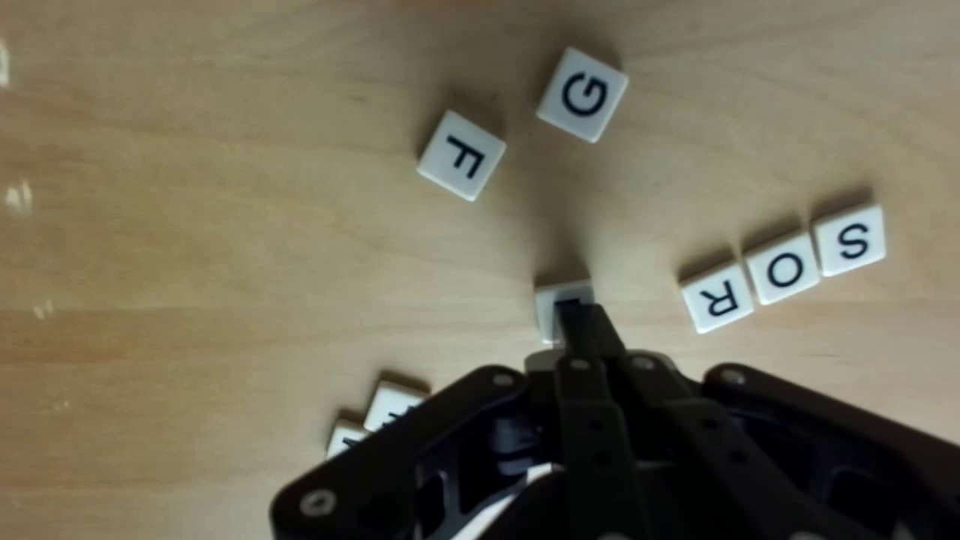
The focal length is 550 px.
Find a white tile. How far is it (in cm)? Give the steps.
Position in the image: (588, 85)
Opposite edges: (550, 80), (613, 111)
Size in the image = √((613 − 550)² + (111 − 80)²) = 70 px
True size ≈ 1.9 cm
Depth = focal length × true size ÷ size in the image = 550 × 1.9 ÷ 70 = 14.9 cm
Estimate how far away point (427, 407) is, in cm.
11.1
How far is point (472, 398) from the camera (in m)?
0.113
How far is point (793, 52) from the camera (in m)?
0.145
